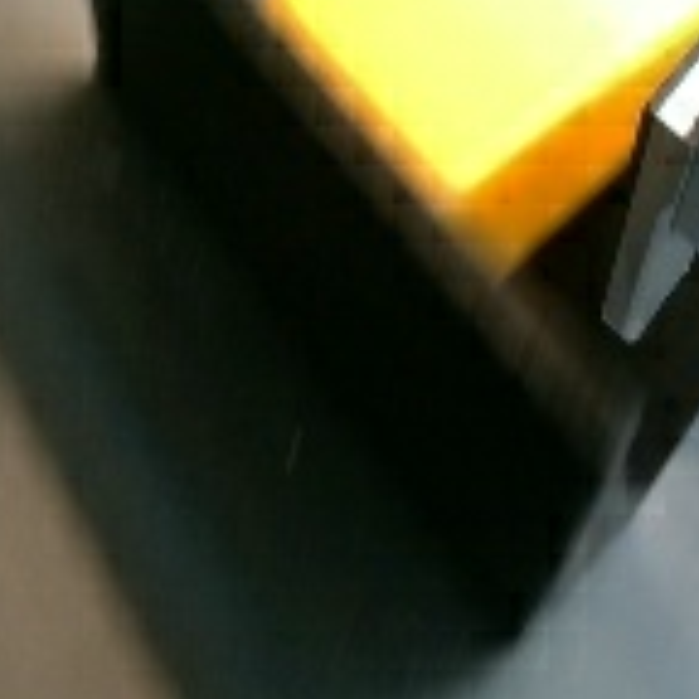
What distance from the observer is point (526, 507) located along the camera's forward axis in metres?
0.096

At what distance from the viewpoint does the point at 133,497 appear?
89mm

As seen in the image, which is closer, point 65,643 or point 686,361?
point 65,643

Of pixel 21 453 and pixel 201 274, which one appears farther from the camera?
pixel 201 274

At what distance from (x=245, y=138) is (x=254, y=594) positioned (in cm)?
5.3

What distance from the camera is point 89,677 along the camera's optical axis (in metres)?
0.072

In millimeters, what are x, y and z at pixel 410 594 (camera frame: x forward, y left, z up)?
(107, -9, -25)

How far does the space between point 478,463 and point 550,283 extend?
88 millimetres

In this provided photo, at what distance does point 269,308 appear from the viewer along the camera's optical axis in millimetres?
135

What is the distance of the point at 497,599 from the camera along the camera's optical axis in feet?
0.369

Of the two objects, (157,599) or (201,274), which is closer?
(157,599)

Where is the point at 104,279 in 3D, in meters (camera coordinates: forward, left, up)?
(0.113, 0.035, 0.008)

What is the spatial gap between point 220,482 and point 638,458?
0.358 ft

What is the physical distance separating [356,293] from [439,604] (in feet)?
0.115

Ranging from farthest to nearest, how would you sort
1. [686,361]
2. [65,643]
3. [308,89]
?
[686,361] → [308,89] → [65,643]

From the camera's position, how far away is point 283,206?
4.55 inches

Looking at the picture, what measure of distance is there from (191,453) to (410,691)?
3.5 centimetres

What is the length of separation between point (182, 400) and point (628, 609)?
0.300 feet

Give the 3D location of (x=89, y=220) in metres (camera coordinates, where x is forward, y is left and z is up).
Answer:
(0.121, 0.040, 0.015)

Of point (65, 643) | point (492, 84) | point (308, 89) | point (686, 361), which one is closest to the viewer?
point (65, 643)

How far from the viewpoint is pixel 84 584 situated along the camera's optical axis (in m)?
0.078

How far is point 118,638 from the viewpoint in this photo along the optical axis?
76 mm

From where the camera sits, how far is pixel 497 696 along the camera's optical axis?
10.4 cm
